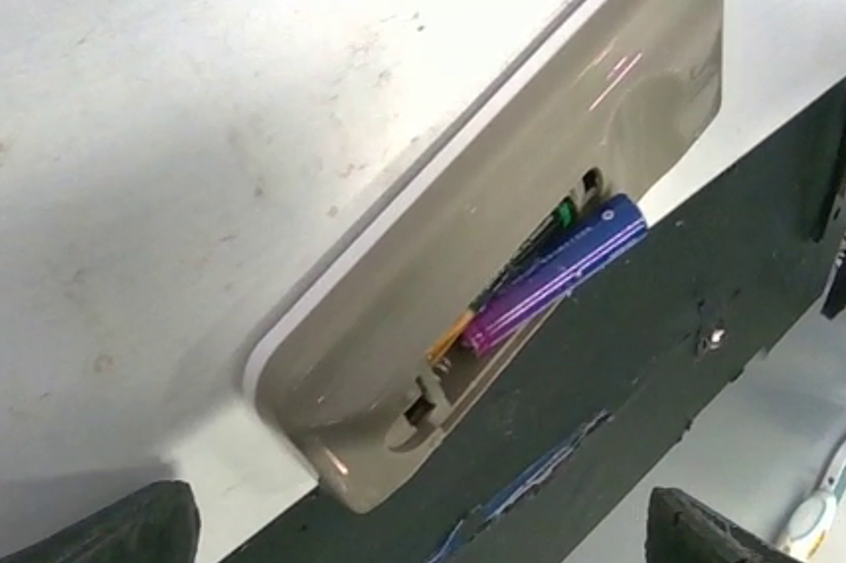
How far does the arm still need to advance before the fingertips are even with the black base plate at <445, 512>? 4.6 cm
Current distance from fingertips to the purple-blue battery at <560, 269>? 5.5 cm
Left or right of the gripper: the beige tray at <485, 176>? right
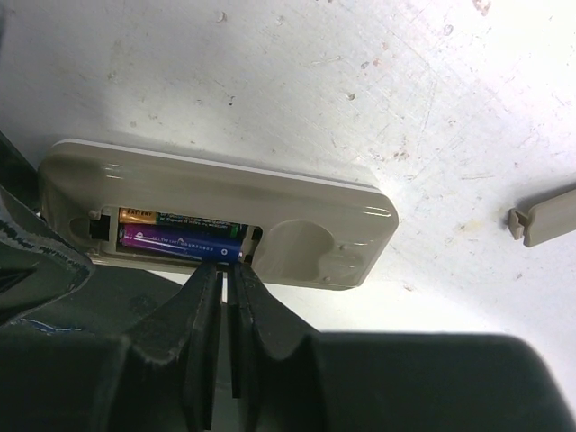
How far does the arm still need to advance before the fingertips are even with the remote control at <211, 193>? 1.0 cm
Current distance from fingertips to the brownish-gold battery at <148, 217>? 3.3 cm
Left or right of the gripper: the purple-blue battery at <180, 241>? left
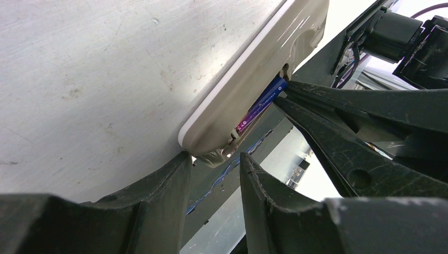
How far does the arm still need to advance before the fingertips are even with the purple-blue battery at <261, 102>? 2.3 cm
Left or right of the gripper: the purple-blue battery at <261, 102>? right
